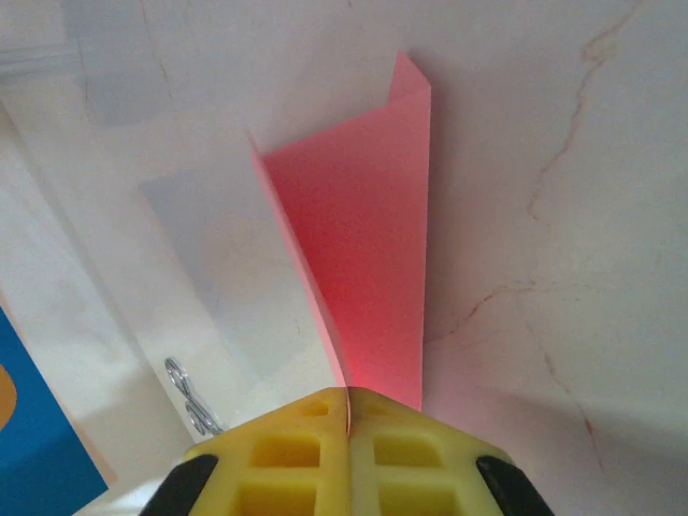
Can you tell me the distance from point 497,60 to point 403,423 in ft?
0.22

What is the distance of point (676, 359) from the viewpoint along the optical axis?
0.07m

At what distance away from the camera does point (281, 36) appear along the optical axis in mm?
112

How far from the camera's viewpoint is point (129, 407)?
654 millimetres

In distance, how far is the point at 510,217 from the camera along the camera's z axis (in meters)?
0.09

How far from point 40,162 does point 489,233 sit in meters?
0.71

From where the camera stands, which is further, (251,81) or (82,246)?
(82,246)

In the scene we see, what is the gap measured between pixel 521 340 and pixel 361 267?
0.05m

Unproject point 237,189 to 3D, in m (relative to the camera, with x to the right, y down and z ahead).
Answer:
(-0.042, -0.027, 0.170)

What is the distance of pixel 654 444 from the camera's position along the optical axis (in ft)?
0.27

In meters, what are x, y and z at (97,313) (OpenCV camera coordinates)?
(-0.386, 0.087, 0.661)

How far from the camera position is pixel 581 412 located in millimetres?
92

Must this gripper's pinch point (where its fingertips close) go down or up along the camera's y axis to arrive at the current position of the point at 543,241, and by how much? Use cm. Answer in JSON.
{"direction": "up", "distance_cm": 3.7}

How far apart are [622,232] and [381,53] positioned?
0.194 feet

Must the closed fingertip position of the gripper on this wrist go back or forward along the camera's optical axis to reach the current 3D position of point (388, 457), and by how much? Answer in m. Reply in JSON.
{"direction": "back", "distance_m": 0.021}

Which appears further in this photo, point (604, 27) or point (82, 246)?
point (82, 246)

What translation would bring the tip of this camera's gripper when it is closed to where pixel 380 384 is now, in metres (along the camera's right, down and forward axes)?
(0.012, 0.011, 0.054)

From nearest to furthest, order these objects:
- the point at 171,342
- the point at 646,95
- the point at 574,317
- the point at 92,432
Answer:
the point at 646,95 → the point at 574,317 → the point at 171,342 → the point at 92,432

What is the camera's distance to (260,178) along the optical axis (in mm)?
152

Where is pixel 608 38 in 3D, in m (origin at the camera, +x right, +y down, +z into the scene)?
(0.039, -0.032, 0.061)

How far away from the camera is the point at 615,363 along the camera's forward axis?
0.267 feet

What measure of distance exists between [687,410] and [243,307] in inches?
7.36

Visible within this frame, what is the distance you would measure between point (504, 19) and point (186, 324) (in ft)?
1.07

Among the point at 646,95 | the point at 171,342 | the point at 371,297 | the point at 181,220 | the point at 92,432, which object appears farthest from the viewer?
the point at 92,432

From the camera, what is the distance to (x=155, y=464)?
654mm

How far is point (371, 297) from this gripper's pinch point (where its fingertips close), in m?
0.04
